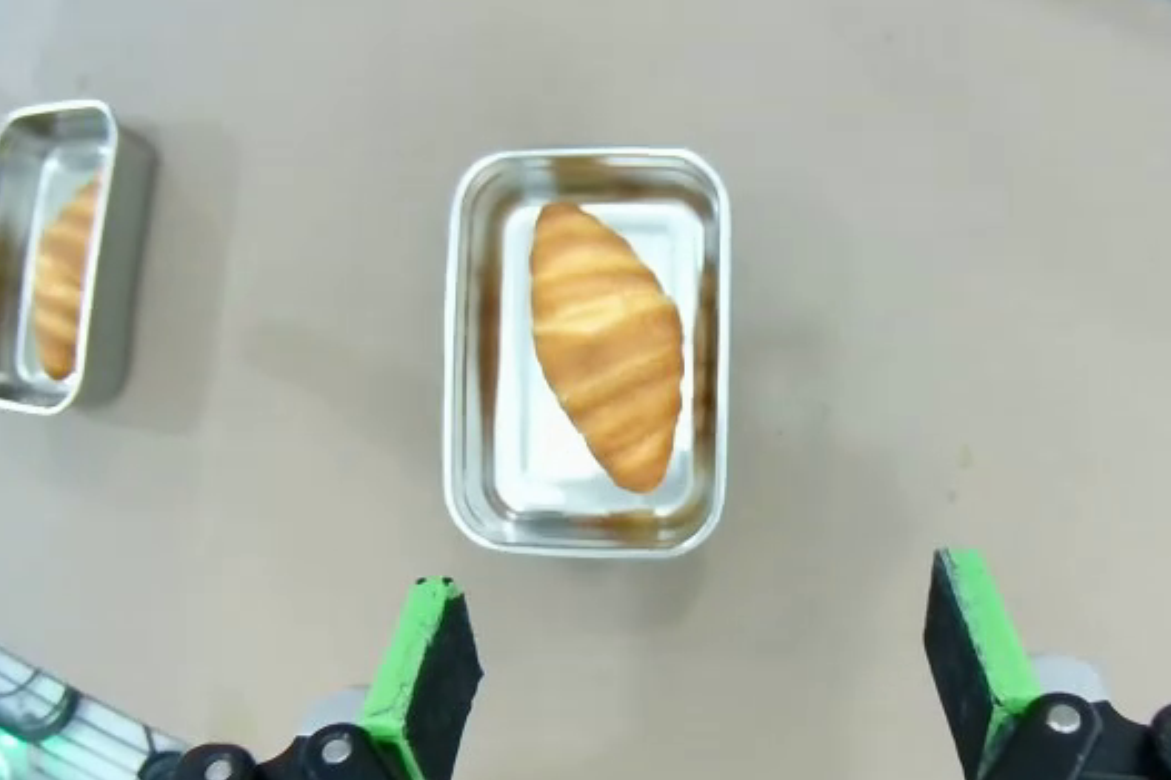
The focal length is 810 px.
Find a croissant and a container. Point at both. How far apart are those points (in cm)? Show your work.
Croissant: at (607, 334), depth ≈ 35.9 cm
Container: at (523, 485), depth ≈ 41.0 cm
Offset across the image ≈ 8.8 cm
Depth offset = 41.0 - 35.9 = 5.1 cm
Total distance = √(offset across the image² + depth offset²) = √(8.8² + 5.1²) = 10.2 cm
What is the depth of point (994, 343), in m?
0.41
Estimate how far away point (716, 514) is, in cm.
36.3
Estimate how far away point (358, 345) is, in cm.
41.1
